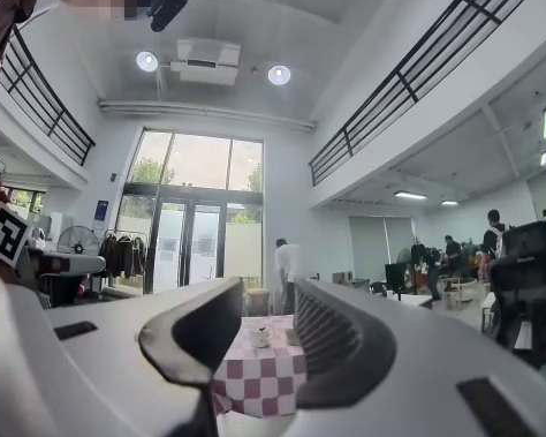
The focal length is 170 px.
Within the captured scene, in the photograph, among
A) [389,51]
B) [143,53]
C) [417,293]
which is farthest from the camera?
[417,293]

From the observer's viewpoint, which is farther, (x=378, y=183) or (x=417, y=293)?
(x=417, y=293)

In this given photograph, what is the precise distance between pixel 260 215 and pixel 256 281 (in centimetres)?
158.0

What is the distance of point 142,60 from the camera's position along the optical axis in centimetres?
222.9

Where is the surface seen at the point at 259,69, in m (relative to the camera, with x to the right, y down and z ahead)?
(-0.337, -3.853, 3.544)

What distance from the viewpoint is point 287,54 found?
10.400 ft

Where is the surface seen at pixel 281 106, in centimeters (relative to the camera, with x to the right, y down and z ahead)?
(27.8, -337.5, 459.7)

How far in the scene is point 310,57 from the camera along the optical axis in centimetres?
321.2

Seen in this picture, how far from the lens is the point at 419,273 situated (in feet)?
13.313

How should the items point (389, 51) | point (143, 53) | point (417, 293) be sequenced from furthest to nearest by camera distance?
point (417, 293)
point (143, 53)
point (389, 51)

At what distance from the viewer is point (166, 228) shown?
11.699 ft

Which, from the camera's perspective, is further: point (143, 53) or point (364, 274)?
point (364, 274)

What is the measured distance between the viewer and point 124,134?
3338 mm

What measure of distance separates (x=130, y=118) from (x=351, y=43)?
19.110ft

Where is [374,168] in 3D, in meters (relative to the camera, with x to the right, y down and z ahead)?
(1.531, -0.704, 2.311)

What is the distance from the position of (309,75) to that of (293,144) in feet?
6.661

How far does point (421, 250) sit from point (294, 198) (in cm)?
459.5

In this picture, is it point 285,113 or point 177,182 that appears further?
point 285,113

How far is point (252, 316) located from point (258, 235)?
5.857 feet

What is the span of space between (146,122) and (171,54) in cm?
188.8

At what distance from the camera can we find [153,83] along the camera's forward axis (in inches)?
133.75

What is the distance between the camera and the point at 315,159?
4285 mm

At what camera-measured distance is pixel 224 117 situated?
13.033 feet
